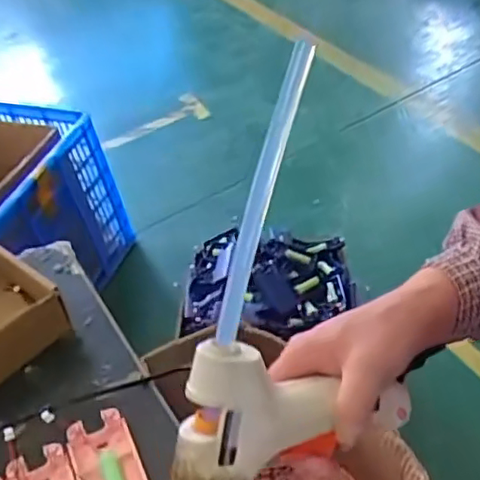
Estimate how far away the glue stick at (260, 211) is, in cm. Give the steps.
Edges: (305, 40), (220, 344)
Actual size ≈ 17.4 cm
Apparent size = sqrt((305 - 220)^2 + (344 - 40)^2) = 316 px
Focal length ≈ 600 px
Distance from the camera = focal length * actual size / apparent size = 600 * 17.4 / 316 = 33.0 cm
